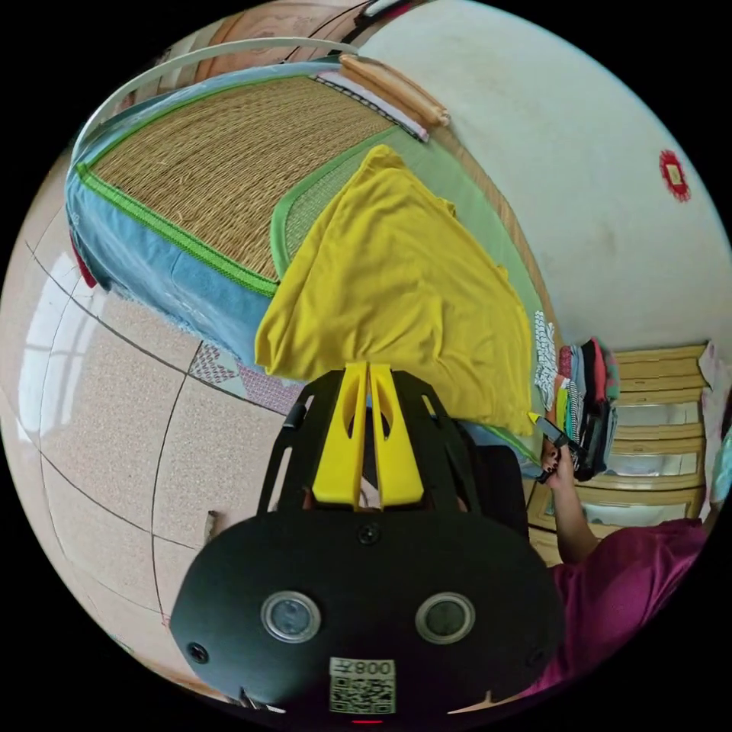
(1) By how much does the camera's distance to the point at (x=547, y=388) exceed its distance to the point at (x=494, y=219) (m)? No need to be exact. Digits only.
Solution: 0.12
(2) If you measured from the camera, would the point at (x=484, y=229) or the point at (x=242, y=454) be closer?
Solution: point at (x=484, y=229)
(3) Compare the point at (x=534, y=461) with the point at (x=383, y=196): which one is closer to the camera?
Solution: point at (x=383, y=196)
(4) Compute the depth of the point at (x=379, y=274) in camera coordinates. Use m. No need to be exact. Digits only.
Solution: 0.25
